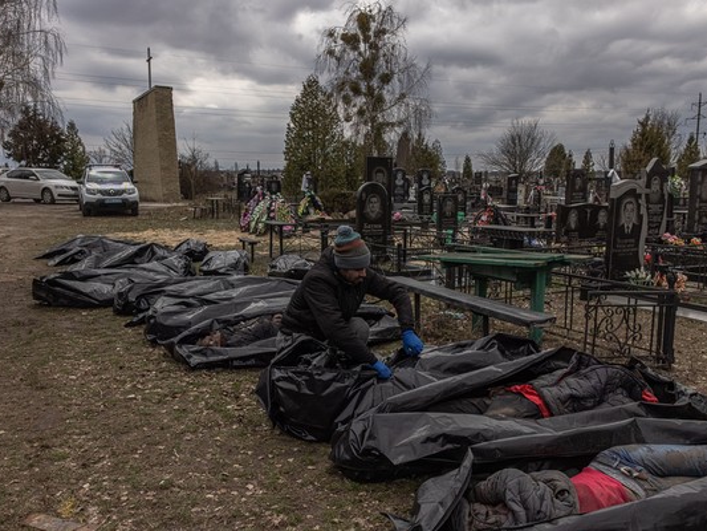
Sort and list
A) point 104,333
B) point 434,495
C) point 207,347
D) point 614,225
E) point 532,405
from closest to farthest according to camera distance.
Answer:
1. point 434,495
2. point 532,405
3. point 207,347
4. point 104,333
5. point 614,225

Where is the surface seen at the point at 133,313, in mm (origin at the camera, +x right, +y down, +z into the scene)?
(-2843, 625, 7884)

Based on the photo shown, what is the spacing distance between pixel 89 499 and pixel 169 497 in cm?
44

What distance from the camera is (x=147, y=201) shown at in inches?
1206

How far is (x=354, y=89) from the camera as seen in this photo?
27453 mm

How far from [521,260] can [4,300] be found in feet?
23.4

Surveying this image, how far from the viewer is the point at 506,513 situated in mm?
2787

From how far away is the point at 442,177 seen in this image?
146 feet

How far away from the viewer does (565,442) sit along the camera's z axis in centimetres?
322

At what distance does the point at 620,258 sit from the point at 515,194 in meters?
17.5

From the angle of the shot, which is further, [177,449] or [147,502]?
[177,449]

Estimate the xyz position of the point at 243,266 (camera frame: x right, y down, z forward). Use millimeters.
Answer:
(-1922, 11, 10655)

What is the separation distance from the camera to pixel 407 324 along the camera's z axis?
469cm

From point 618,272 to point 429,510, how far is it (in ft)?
25.0

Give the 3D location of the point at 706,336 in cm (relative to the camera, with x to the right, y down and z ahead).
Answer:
(432, 87, 745)

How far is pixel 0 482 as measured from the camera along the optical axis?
3.61m

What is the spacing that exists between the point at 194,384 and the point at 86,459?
149 centimetres

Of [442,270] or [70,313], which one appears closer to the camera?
[70,313]

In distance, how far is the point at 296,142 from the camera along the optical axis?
2773 cm

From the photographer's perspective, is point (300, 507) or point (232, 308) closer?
point (300, 507)

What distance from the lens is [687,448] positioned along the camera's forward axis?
3217 mm

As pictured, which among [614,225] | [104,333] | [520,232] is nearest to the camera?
[104,333]

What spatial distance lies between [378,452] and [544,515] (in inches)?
39.4
